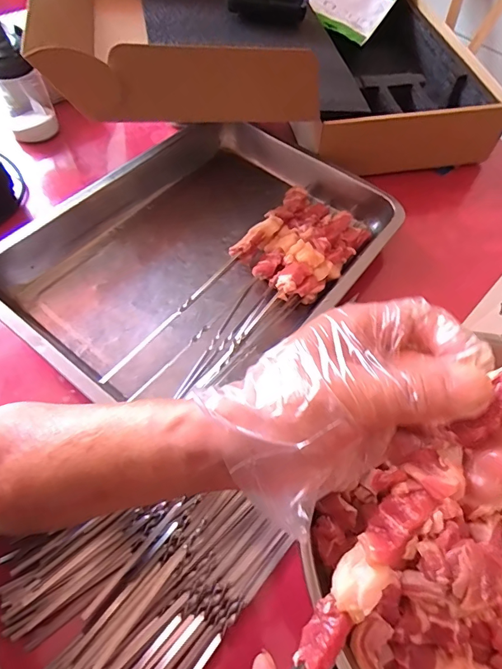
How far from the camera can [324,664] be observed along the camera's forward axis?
19.4cm

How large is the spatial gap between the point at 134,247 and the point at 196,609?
1.178 feet

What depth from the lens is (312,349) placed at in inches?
8.13

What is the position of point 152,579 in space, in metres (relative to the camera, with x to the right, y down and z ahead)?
(-0.073, 0.182, 0.317)

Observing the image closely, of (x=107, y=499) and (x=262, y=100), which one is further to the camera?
(x=262, y=100)

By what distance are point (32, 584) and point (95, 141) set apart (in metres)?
0.513

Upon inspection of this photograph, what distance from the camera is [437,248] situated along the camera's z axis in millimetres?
498

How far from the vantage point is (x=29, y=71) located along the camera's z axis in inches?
19.09

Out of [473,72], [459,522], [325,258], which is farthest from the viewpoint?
[473,72]

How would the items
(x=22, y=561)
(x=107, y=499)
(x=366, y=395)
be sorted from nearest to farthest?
(x=366, y=395) → (x=107, y=499) → (x=22, y=561)

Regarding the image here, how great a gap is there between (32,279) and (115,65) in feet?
0.716

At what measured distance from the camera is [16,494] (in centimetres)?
25.3

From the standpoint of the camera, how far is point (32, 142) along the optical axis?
1.820 feet

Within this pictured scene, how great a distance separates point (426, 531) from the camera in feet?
0.934

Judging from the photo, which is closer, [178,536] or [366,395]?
[366,395]

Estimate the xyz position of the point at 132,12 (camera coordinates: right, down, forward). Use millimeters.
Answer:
(-166, -456, 587)

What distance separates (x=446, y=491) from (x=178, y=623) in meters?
0.233

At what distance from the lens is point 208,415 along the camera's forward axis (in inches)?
8.41

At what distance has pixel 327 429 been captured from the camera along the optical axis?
0.186 m

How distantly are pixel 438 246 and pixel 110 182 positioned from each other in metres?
0.388

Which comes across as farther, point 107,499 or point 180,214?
point 180,214

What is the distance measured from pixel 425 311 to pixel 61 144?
548mm

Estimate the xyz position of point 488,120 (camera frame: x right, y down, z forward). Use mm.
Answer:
(300, -271, 522)
